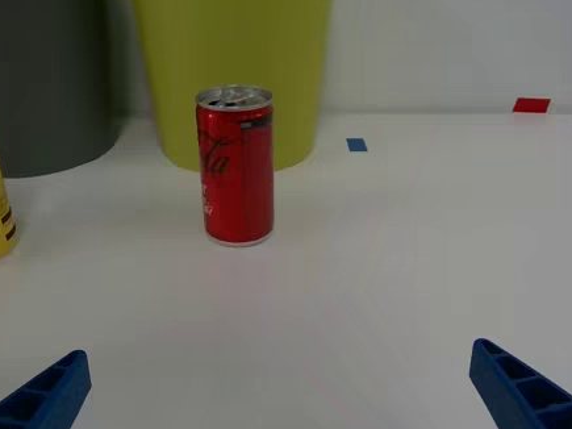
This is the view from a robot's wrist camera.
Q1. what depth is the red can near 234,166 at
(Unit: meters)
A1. Roughly 0.341m from the viewpoint.

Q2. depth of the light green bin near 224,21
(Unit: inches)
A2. About 15.9in.

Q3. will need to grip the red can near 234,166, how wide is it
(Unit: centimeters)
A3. I'd put it at 4.9cm.

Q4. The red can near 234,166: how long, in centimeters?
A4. That's around 11.1cm.

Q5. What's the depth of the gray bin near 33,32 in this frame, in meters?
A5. Close to 0.417m.

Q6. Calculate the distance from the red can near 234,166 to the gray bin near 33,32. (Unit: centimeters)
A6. That's roughly 22.0cm.

